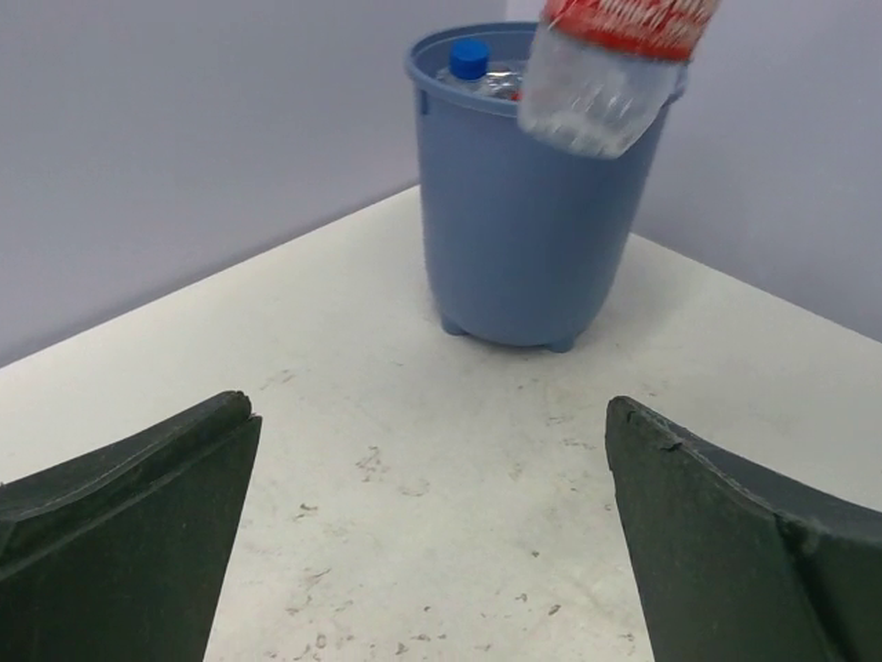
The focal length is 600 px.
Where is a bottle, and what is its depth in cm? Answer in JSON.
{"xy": [611, 44], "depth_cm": 23.8}
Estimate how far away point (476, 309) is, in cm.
59.6
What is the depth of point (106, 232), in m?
0.616
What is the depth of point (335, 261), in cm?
75.7
